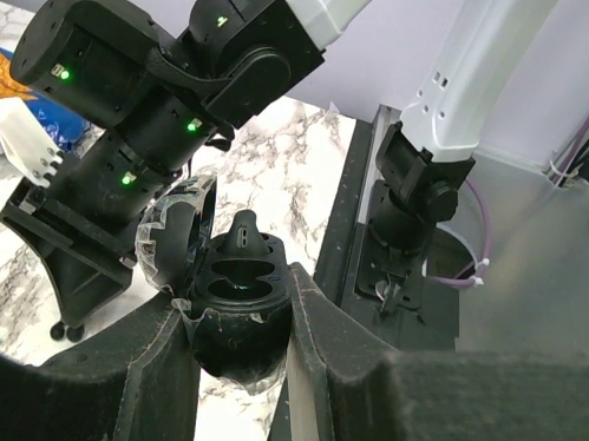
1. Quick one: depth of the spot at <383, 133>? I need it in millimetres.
Approximately 729 millimetres
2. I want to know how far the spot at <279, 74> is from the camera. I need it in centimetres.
Approximately 28 centimetres
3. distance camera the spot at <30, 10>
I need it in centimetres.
Approximately 80 centimetres
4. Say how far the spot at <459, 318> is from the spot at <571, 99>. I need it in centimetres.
Approximately 41 centimetres
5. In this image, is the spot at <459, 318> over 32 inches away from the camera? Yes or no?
No
